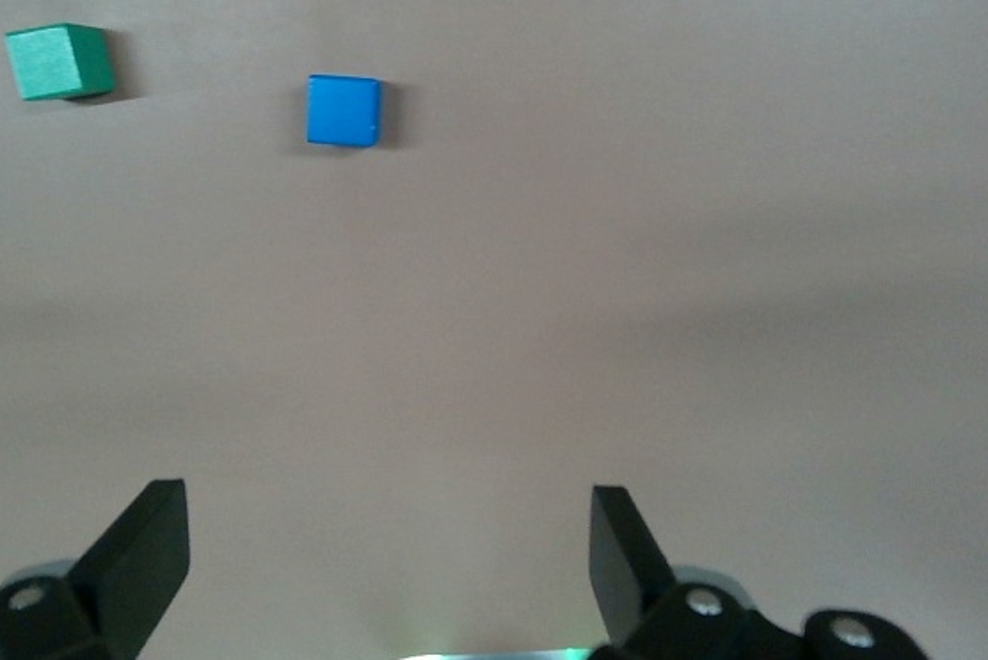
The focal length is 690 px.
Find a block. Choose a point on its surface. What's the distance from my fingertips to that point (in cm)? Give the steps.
Where the fingertips would meet: pixel (396, 502), depth: about 16.4 cm
Block: pixel (59, 61), depth: about 49.9 cm
Forward = object depth - fingertip depth = 49.9 - 16.4 = 33.5 cm
Right of the fingertips: about -26.8 cm
Down from the fingertips: about -19.9 cm
Distance = sqrt(forward^2 + right^2 + down^2) = sqrt(33.5^2 + (-26.8)^2 + (-19.9)^2) = 47.3 cm
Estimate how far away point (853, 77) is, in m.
0.526
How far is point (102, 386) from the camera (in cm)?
61.0
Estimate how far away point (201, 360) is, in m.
0.600
